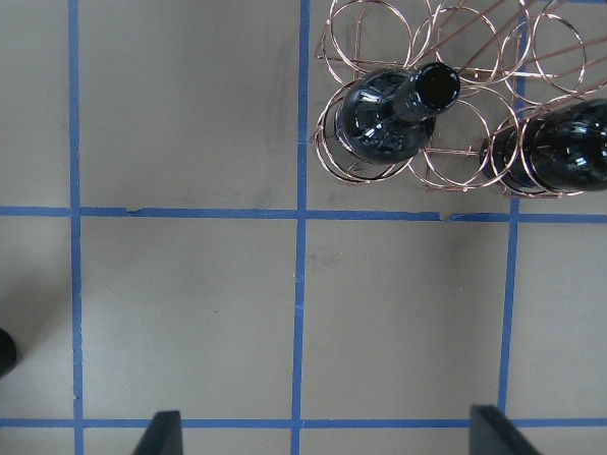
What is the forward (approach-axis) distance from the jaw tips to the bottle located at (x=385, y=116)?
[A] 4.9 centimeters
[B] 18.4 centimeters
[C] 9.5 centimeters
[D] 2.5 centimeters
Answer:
[B]
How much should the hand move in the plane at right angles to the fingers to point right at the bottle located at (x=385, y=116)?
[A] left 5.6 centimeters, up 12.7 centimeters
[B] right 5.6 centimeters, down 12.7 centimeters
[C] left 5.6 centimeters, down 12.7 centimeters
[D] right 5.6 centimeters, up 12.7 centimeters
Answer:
[D]
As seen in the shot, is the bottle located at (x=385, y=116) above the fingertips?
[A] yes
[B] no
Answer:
[A]
